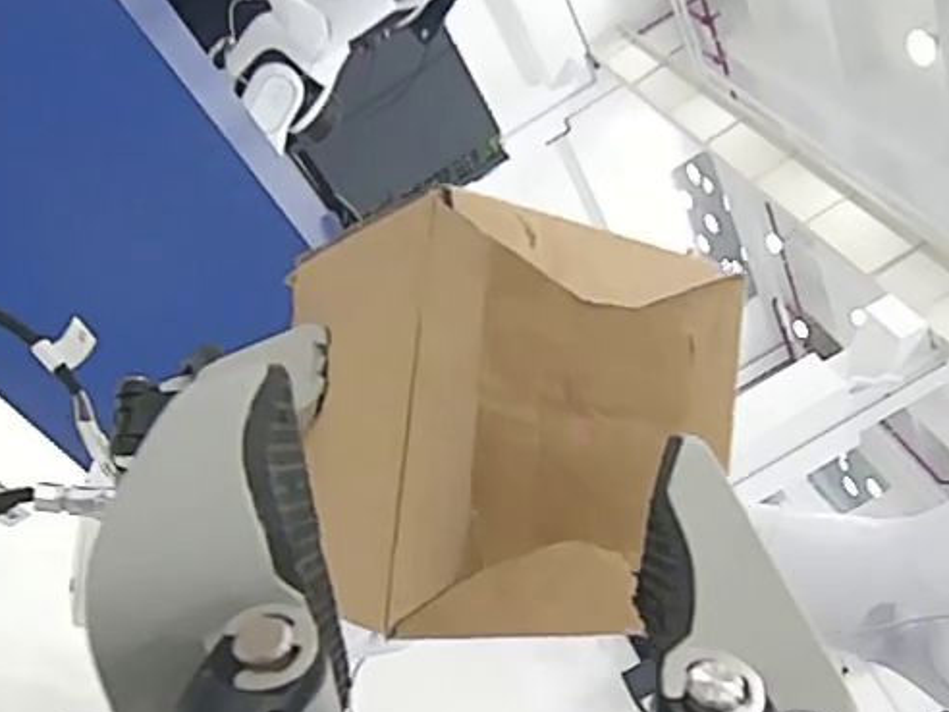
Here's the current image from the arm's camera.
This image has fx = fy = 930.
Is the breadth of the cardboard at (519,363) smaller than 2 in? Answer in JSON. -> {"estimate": false}
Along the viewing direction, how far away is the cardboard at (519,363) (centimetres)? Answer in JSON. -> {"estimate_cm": 16.4}
